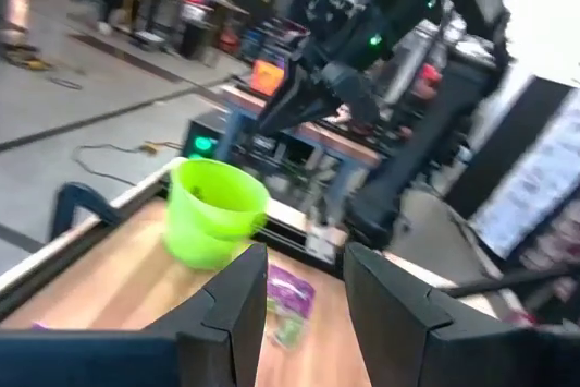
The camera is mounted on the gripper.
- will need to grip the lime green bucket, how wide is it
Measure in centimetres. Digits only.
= 13.6
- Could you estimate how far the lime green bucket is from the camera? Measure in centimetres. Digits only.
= 58.4
